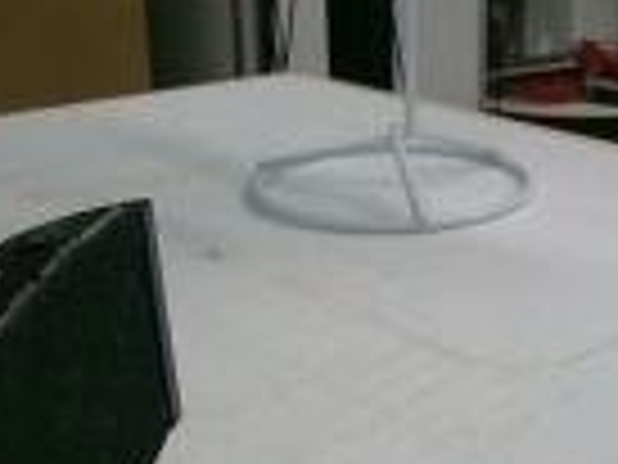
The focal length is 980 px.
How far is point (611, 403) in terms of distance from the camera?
27.4 cm

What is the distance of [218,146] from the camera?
1.906 feet

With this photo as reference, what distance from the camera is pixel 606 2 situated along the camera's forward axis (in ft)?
11.205

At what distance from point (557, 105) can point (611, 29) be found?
0.461 metres

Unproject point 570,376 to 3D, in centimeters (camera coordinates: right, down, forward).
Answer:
(8.0, 4.4, 29.2)

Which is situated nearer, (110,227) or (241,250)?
(110,227)

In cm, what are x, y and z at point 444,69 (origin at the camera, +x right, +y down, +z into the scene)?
(38.7, -46.2, 276.7)

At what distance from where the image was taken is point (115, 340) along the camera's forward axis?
0.090 m

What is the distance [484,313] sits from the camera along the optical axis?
1.121 feet

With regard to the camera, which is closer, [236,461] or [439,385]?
[236,461]

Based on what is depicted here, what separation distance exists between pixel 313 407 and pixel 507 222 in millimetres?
173

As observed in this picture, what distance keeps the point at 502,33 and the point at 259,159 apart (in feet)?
9.689

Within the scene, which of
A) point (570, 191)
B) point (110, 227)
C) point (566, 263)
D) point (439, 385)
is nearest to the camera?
point (110, 227)

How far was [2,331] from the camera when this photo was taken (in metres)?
0.073

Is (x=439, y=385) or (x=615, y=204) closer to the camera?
(x=439, y=385)

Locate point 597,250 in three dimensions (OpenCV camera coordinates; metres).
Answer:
(0.118, 0.008, 0.390)

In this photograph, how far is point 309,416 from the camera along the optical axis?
284 millimetres

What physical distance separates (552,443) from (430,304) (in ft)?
0.327

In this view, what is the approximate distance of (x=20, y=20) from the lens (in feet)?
6.822

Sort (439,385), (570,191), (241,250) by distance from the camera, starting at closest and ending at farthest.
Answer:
(439,385) < (241,250) < (570,191)

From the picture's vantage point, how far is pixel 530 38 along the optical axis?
3.473 metres

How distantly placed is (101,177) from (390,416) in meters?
0.291

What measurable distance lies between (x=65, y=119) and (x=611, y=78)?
2953 mm
